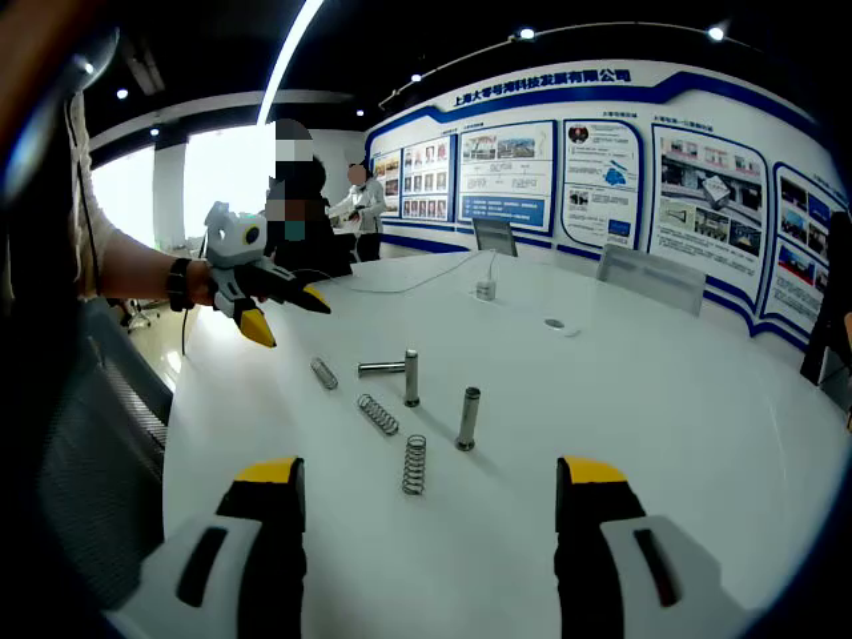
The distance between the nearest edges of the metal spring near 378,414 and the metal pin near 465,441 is 5.1 centimetres.
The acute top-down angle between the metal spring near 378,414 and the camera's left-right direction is 50 degrees.
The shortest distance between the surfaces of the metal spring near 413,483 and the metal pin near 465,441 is 2.6 centimetres.
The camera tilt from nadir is 68 degrees.
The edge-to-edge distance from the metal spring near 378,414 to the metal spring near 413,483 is 1.4 centimetres.
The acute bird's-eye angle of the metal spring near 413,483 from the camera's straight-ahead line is 1 degree.
